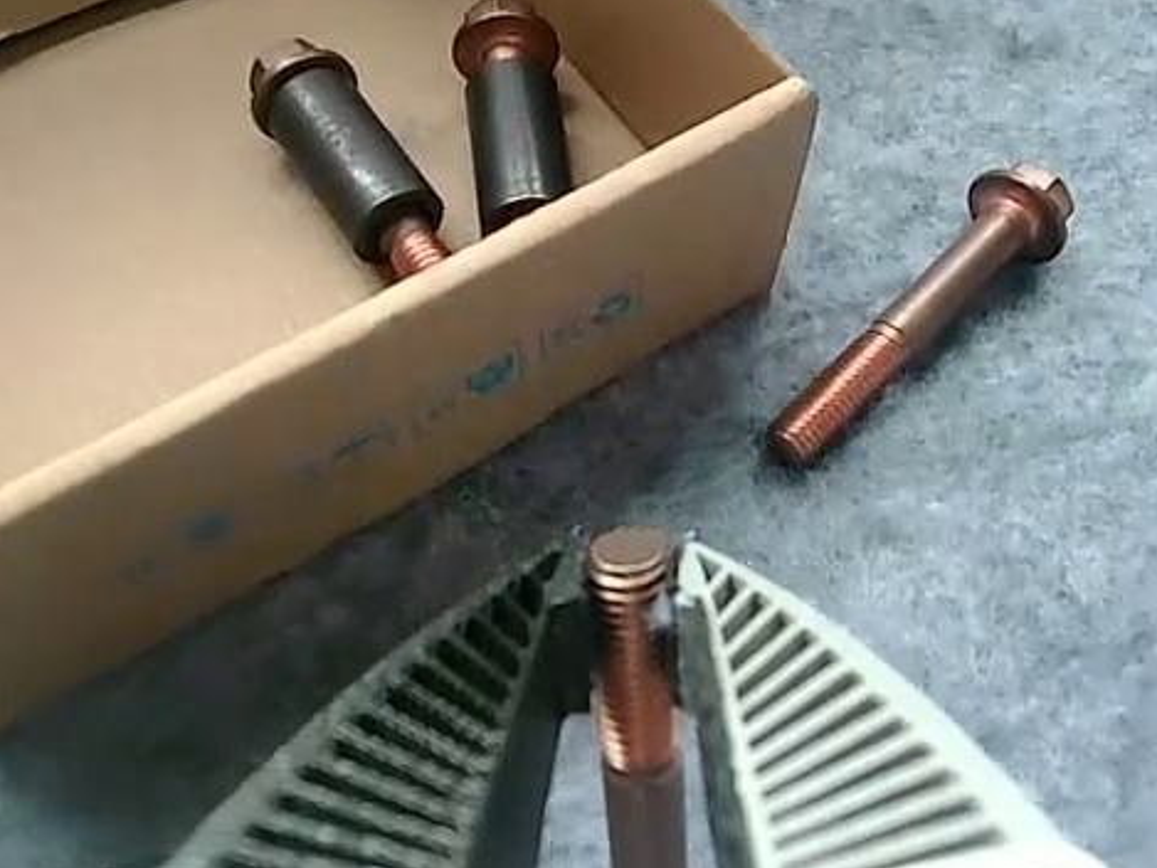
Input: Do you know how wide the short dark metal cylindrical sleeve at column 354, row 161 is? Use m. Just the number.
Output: 0.017
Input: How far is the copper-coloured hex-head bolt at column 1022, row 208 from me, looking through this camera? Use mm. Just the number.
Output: 205
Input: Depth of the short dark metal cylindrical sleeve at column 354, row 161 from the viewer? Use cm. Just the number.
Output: 19.5
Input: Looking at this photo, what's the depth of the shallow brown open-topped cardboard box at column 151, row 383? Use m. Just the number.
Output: 0.191
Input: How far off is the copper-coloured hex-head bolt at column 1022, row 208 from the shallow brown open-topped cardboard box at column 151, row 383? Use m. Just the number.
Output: 0.158
